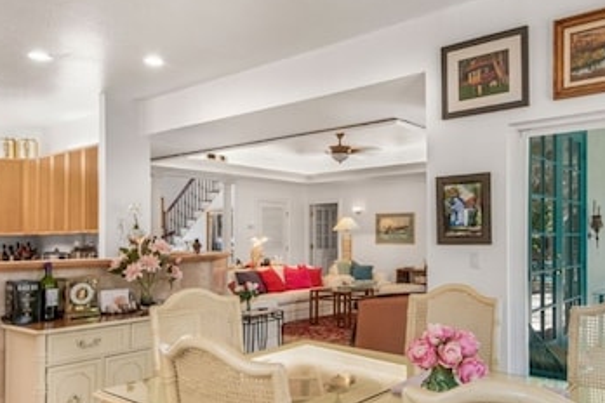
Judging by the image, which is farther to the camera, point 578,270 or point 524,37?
point 578,270

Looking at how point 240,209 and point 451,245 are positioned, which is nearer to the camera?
point 451,245

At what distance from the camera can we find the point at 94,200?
18.1ft

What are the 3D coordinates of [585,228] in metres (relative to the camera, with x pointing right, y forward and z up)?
(1.95, 3.41, -0.19)

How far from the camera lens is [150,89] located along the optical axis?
5020mm

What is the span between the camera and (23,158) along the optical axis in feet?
21.4

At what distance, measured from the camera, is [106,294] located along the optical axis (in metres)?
3.66

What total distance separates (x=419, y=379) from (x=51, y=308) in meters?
2.47

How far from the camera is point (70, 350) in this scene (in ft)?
10.4

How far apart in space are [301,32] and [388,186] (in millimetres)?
7047

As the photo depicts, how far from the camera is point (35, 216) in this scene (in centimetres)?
632

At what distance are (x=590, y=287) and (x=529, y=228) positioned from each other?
0.83m

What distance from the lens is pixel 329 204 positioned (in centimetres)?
1137

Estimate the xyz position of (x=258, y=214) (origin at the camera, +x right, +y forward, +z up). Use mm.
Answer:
(-828, 10631, -286)

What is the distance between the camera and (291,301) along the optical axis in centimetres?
836

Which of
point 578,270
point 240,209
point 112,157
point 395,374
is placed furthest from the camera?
point 240,209

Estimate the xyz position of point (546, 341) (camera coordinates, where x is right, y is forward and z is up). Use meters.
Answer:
(1.54, 3.10, -0.88)

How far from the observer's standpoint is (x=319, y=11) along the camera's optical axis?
3.26 metres

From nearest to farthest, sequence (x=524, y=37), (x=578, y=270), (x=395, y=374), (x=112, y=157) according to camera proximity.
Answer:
1. (x=395, y=374)
2. (x=524, y=37)
3. (x=578, y=270)
4. (x=112, y=157)

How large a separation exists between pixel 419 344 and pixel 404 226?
868 cm

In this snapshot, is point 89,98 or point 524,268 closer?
point 524,268

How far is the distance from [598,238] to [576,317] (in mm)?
1578

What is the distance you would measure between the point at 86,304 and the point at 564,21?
330cm
